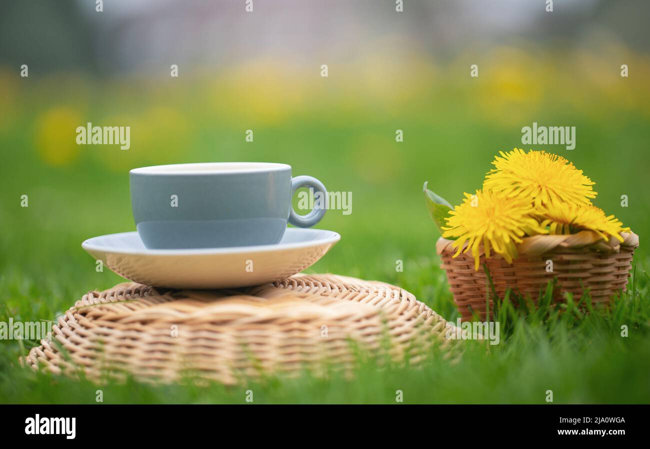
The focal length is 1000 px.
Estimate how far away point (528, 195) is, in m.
0.665
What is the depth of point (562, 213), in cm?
65.3
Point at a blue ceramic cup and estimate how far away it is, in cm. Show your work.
Position in the image: (217, 203)
Endpoints: (131, 205), (326, 195)
Size in the image = √((326 − 131)² + (205 − 195)²) = 195 px
True size ≈ 11.8 cm
Depth = focal length × true size / size in the image = 1000 × 11.8 / 195 = 60.5 cm
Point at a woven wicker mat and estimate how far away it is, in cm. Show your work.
Position in the image: (242, 330)
Endpoints: (27, 356), (446, 323)
Size in the image = √((446 − 27)² + (356 − 323)²) = 420 px
True size ≈ 24.1 cm
Depth = focal length × true size / size in the image = 1000 × 24.1 / 420 = 57.4 cm
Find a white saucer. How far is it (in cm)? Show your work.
Position in the image: (212, 259)
Endpoints: (91, 255), (338, 240)
Size in the image = √((338 − 91)² + (255 − 240)²) = 247 px
True size ≈ 14.6 cm
Depth = focal length × true size / size in the image = 1000 × 14.6 / 247 = 59.1 cm
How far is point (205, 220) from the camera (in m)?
0.603
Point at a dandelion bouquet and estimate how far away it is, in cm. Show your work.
Position in the image: (531, 228)
Endpoints: (433, 220), (636, 240)
Size in the image = √((636 − 433)² + (240 − 220)²) = 204 px
True size ≈ 13.3 cm
Depth = focal length × true size / size in the image = 1000 × 13.3 / 204 = 65.2 cm
